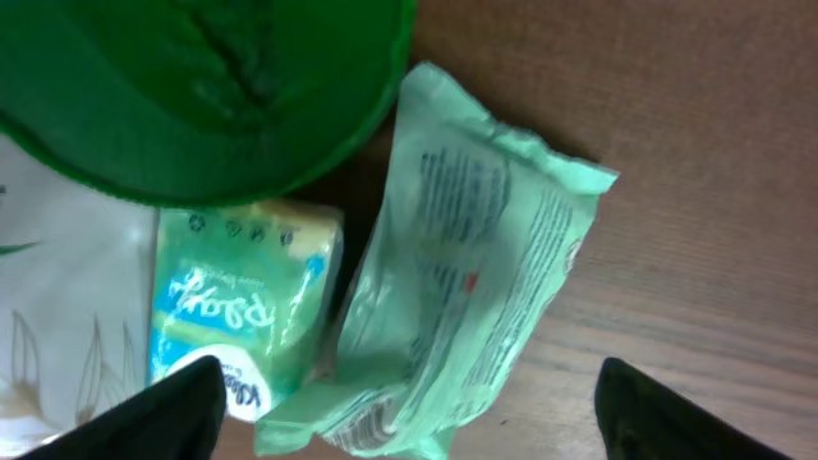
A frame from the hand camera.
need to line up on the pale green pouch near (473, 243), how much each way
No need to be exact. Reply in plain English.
Move 19 mm to the right and 19 mm up.
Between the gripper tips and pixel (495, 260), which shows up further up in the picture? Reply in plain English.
Pixel (495, 260) is further up in the picture.
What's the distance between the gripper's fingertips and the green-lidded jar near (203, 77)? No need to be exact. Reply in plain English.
roughly 73 mm
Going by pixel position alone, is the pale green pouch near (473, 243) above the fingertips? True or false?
True.
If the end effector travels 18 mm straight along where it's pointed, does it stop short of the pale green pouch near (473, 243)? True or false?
True
